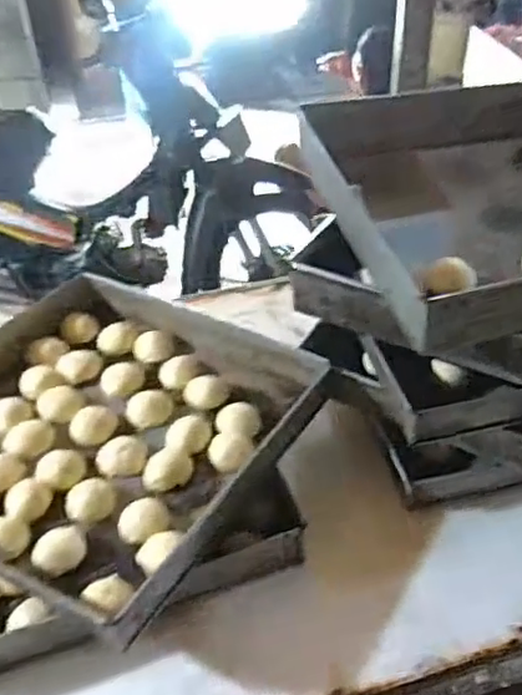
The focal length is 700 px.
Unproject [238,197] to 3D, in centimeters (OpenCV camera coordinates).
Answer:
(-6.4, -46.5, 228.2)

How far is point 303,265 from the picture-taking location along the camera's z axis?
2.688 ft

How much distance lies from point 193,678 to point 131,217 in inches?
73.22

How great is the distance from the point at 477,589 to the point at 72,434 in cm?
51.0

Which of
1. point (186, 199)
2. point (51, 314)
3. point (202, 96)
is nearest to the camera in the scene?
point (51, 314)

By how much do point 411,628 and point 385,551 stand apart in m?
0.112

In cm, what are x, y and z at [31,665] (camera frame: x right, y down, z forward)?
(-23.6, 32.9, 72.2)

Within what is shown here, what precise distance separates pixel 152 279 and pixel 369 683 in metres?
1.853

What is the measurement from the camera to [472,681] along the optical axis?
687 millimetres

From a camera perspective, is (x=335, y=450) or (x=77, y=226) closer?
(x=335, y=450)

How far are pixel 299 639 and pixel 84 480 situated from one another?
1.003ft

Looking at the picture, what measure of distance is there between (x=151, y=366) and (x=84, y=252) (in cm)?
153.6

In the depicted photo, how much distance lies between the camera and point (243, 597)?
0.766 meters

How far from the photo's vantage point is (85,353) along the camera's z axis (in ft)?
3.137

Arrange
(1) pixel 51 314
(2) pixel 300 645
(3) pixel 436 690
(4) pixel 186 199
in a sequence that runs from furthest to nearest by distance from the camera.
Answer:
1. (4) pixel 186 199
2. (1) pixel 51 314
3. (2) pixel 300 645
4. (3) pixel 436 690

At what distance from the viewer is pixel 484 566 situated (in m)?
0.778

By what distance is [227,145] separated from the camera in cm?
222.9

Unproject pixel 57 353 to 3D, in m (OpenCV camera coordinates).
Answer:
(-0.263, 0.011, 0.955)

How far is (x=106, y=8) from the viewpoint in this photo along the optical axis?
2.307 m

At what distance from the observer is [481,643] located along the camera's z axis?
0.714 metres

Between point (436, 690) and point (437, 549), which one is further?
point (437, 549)

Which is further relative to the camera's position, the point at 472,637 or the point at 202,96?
the point at 202,96

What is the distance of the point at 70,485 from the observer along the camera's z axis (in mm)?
807
